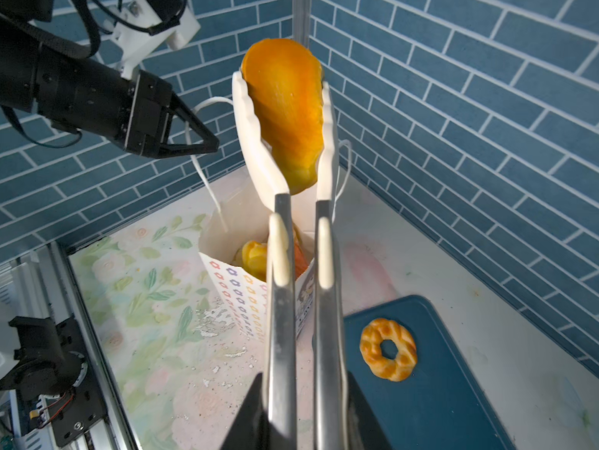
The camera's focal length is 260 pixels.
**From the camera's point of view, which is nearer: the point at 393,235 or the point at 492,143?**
It looks like the point at 492,143 is nearer.

